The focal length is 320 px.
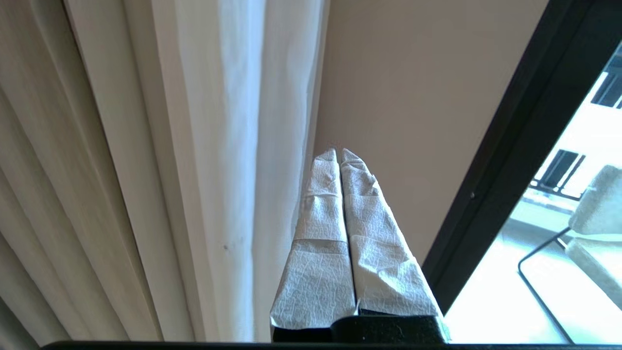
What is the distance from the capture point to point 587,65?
1.257 feet

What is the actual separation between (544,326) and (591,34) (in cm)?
159.2

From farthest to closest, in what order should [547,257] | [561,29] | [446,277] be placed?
[547,257] → [446,277] → [561,29]

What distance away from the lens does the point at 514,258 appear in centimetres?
174.7

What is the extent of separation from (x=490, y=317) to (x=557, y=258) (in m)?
0.601

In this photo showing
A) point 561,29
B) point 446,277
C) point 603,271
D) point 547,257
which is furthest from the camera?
point 547,257

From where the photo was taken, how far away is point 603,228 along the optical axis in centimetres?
140.0

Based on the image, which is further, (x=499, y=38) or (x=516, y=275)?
(x=516, y=275)

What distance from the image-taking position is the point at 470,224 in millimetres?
530

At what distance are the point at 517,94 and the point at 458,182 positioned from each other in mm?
147

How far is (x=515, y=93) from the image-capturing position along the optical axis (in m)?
0.415

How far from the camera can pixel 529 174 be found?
1.525 feet

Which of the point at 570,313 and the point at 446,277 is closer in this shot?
the point at 446,277

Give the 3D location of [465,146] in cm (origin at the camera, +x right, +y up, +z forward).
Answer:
(22.1, 6.0, 46.4)

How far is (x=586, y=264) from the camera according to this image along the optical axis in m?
1.362

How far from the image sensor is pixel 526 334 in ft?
4.772

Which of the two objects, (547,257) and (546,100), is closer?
(546,100)

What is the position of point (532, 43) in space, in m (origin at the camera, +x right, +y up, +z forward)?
(0.265, 0.176, 0.384)

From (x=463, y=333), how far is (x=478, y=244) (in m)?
1.094

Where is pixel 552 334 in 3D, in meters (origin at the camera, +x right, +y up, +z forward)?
(1.086, -0.667, 1.464)

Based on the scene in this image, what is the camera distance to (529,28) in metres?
0.376

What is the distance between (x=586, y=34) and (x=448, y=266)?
39.6cm

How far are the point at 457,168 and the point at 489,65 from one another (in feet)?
0.498
